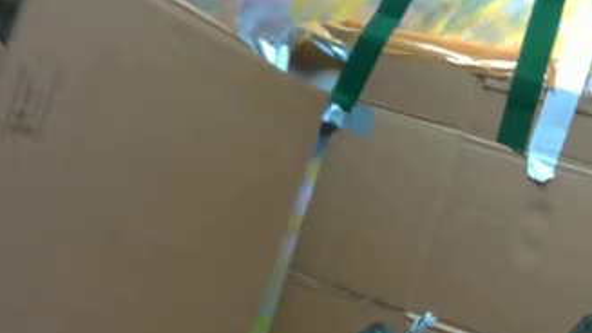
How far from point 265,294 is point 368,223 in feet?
0.666

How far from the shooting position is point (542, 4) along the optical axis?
89.9 cm

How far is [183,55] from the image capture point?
607mm

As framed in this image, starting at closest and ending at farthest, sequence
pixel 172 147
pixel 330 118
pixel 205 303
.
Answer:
pixel 172 147, pixel 205 303, pixel 330 118

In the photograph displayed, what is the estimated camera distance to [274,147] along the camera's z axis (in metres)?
0.856

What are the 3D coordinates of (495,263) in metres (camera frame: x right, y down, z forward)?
(0.313, 0.154, 0.894)

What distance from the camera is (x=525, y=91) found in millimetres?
895

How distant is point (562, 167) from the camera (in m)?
0.867

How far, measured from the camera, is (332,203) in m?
0.999

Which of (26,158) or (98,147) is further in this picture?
(98,147)

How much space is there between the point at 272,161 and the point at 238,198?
87 mm

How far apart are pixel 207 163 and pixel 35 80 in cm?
26.3

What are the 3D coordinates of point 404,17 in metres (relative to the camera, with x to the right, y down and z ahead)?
(0.185, -0.254, 0.980)

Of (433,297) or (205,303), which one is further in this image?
(433,297)

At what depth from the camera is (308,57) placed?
1033mm

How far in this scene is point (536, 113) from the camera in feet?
2.908

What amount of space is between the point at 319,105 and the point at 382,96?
0.110 metres

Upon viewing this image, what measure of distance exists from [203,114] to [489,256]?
1.652ft

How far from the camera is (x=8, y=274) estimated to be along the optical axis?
1.650 feet

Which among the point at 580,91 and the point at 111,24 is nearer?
the point at 111,24

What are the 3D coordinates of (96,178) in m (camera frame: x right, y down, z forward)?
(-0.171, 0.010, 0.557)

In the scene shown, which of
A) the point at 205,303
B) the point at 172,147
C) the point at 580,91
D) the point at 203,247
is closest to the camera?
the point at 172,147

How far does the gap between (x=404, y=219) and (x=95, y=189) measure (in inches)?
20.89
